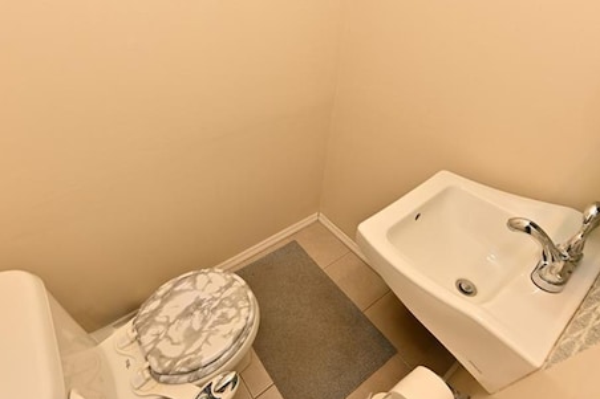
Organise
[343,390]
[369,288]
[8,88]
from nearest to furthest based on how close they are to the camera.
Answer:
1. [8,88]
2. [343,390]
3. [369,288]

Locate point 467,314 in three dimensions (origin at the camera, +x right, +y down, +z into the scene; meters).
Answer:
(0.33, 0.23, 0.62)

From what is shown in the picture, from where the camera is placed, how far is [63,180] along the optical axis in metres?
0.80

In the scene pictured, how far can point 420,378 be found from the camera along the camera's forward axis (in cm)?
69

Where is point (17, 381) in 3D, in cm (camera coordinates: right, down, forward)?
(-50, 32, 51)

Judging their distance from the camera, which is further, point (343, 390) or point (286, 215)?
point (286, 215)

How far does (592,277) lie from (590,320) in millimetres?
198

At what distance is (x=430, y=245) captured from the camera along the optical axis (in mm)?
927

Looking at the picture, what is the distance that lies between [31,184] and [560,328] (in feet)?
4.11

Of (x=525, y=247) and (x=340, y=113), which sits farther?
(x=340, y=113)

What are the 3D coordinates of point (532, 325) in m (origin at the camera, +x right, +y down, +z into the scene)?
(0.48, 0.26, 0.64)

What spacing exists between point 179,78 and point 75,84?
0.26 metres

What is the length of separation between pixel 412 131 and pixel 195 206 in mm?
833

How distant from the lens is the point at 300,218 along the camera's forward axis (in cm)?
169

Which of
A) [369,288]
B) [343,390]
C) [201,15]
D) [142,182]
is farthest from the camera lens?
[369,288]

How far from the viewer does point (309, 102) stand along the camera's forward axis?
1.24 m

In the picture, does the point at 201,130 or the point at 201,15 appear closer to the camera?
the point at 201,15

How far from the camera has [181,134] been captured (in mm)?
960

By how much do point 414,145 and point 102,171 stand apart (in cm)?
100

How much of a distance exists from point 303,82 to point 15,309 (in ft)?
3.49

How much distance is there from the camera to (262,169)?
4.19 feet

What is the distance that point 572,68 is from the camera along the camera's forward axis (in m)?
0.70

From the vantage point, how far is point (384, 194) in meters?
1.31
